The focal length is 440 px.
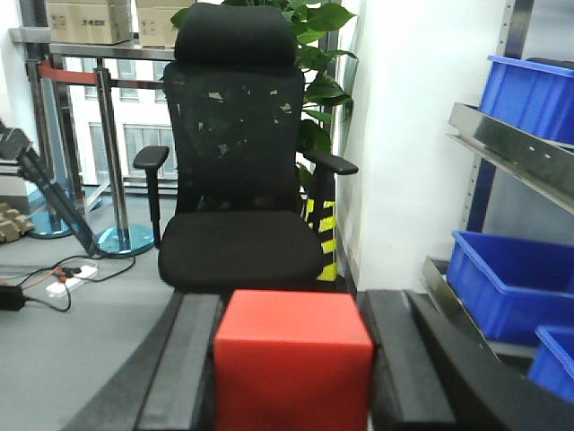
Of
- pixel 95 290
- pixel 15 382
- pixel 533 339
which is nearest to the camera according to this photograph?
pixel 533 339

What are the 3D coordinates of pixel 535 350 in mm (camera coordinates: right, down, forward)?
(611, 367, 1096)

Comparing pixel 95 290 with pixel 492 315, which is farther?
pixel 95 290

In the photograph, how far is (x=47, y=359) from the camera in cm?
149.3

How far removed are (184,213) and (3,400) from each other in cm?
78.5

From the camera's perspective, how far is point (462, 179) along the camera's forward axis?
1.50m

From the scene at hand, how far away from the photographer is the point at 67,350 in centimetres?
153.5

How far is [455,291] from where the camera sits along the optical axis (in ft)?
4.41

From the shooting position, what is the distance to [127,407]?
0.218ft

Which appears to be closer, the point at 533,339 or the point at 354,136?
the point at 533,339

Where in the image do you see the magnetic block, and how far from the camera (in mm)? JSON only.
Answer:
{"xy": [293, 368], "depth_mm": 85}

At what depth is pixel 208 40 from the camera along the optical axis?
1482mm

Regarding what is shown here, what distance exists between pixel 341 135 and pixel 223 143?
2.520ft

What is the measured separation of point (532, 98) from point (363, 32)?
0.91 m

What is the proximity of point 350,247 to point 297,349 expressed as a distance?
72.77 inches

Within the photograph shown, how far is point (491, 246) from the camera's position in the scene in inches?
53.45

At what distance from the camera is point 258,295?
0.335 ft

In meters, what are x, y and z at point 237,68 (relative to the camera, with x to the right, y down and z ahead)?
(-0.175, -0.469, 1.576)
